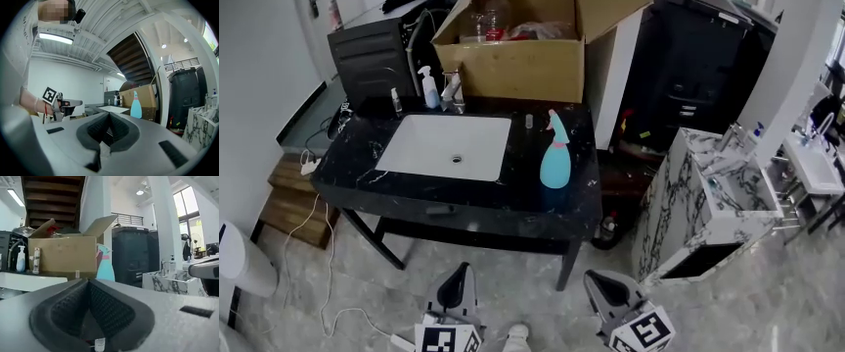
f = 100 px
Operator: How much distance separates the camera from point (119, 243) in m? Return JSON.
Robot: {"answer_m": 1.30}
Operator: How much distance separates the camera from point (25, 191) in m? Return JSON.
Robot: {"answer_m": 1.26}
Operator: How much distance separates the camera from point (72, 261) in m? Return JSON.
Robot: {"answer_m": 0.75}
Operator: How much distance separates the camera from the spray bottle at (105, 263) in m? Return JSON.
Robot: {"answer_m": 0.46}
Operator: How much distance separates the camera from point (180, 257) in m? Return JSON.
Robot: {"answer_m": 1.31}
